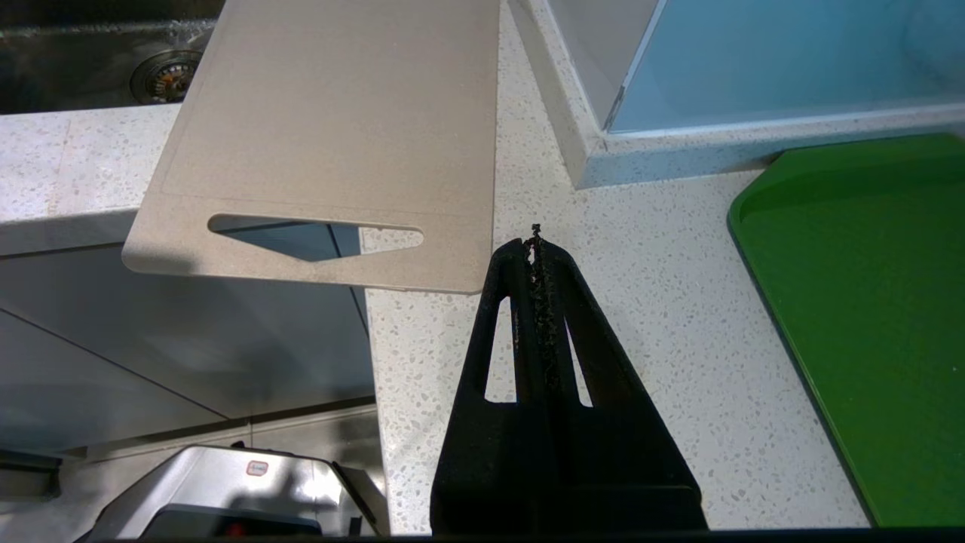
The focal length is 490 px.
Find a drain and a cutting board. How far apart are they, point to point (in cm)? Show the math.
Drain: pixel (162, 76), depth ≈ 67.3 cm
Cutting board: pixel (333, 130), depth ≈ 39.7 cm
Difference in the image plane ≈ 36.4 cm
Depth difference = 67.3 − 39.7 = 27.6 cm
Straight-line distance = √(difference in the image plane² + depth difference²) = √(36.4² + 27.6²) = 45.7 cm
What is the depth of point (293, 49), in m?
0.43
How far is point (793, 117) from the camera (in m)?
0.41
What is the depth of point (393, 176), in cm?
38.6
